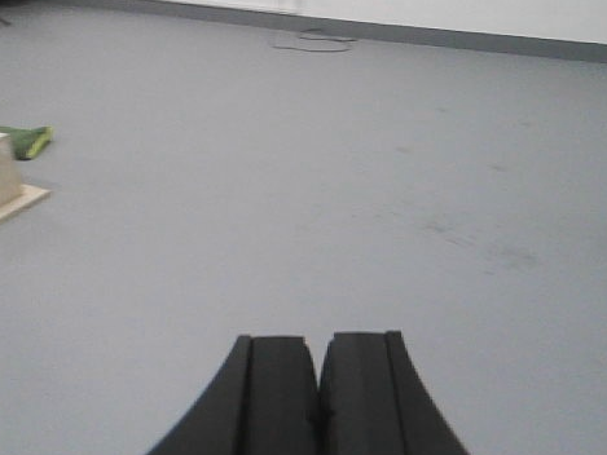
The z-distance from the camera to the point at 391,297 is 61.1 inches.
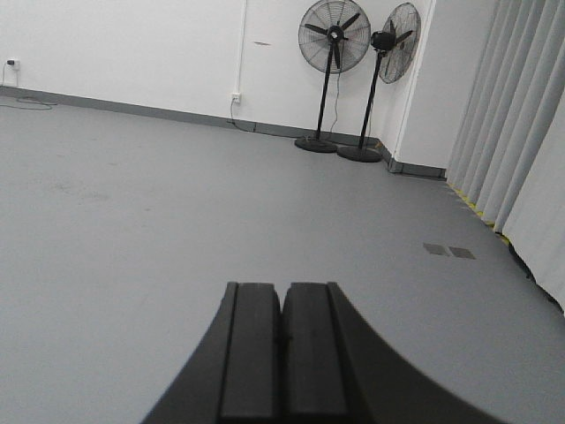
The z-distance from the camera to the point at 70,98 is 159.0 inches.
